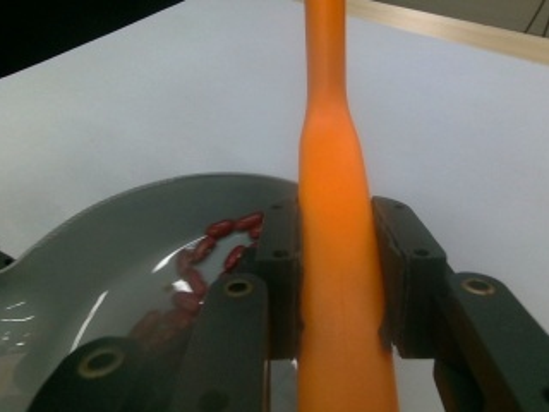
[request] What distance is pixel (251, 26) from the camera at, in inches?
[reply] ~15.7 inches
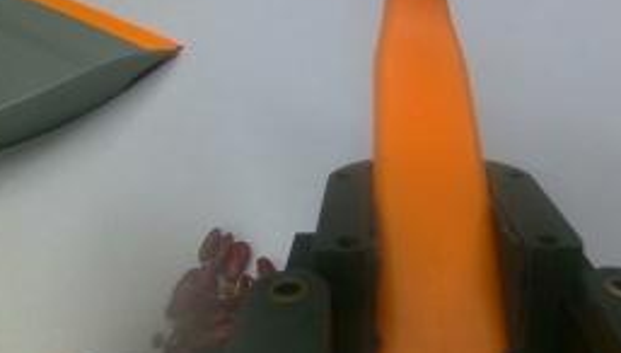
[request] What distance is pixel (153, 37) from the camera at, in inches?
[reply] ~12.1 inches
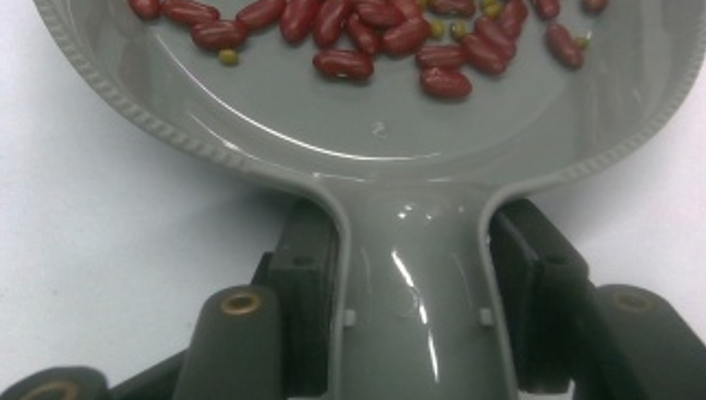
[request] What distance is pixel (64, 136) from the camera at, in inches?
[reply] ~5.1 inches
